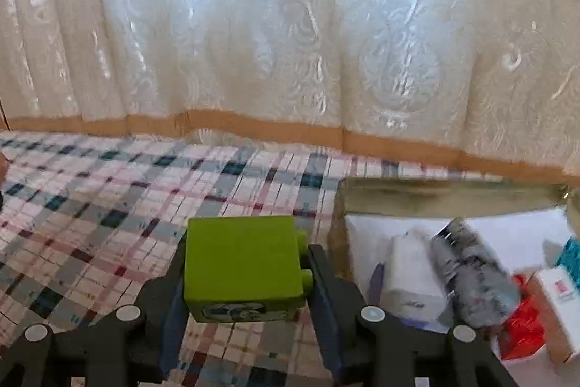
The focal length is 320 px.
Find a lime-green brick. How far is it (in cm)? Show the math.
Position in the image: (242, 272)
Opposite edges: (184, 270), (299, 267)
Size in the image = sqrt((299 - 184)^2 + (270 - 267)^2) = 115 px
True size: about 3.7 cm
Depth = focal length * true size / size in the image = 320 * 3.7 / 115 = 10.3 cm
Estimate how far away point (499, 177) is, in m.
0.308
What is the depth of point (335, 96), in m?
0.331
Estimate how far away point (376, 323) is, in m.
0.071
